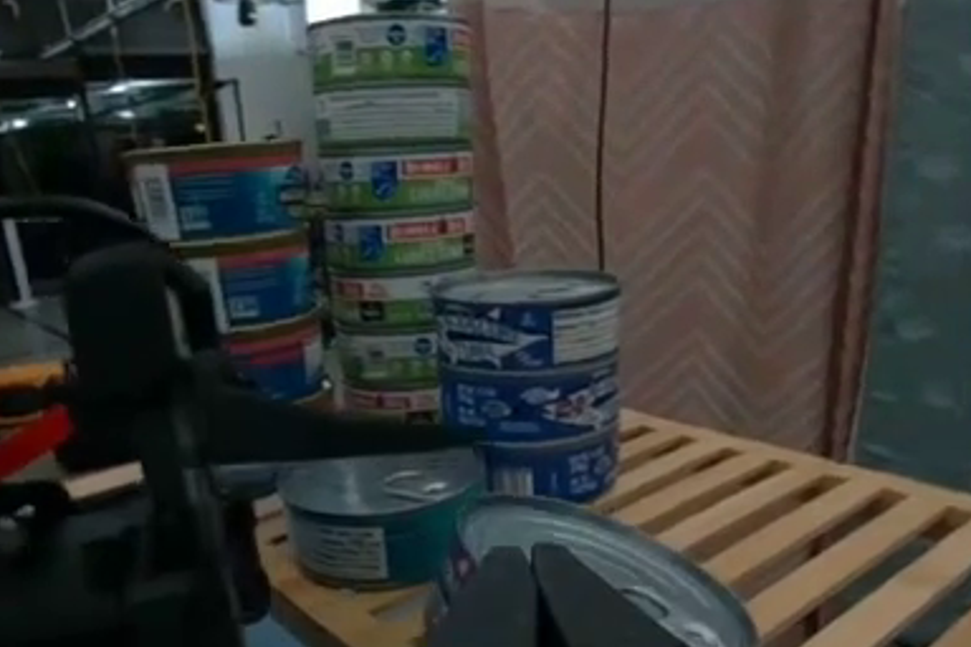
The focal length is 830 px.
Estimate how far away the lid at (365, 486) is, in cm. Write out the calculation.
Physical size ≈ 7.8 cm
Edge pixels: (282, 494), (481, 476)
Size in pixels = sqrt((481 - 282)^2 + (494 - 476)^2) = 200 px
Distance from the camera = focal length * physical size / size in pixels = 830 * 7.8 / 200 = 32.4 cm
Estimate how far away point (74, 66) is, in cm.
542.0
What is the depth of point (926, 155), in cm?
148.7
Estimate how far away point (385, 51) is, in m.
0.398
